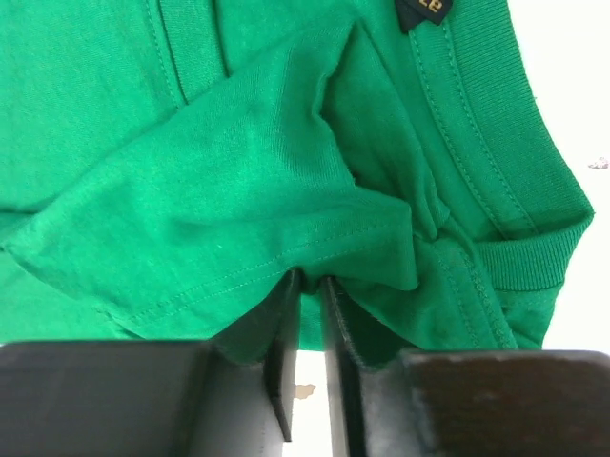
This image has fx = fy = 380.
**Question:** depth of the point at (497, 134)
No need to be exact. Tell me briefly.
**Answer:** Looks like 4 inches.

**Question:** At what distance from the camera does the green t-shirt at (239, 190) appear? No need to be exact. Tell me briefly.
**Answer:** The green t-shirt at (239, 190) sits about 5 inches away.

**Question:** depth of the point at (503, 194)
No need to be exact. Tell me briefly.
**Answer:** Somewhere near 5 inches.

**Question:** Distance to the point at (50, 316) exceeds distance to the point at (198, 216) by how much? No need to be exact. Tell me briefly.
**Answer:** Estimated 3 inches.

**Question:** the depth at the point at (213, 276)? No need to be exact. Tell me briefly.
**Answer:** It's 6 inches away.

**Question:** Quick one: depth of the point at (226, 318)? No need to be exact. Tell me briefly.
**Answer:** Maybe 7 inches.

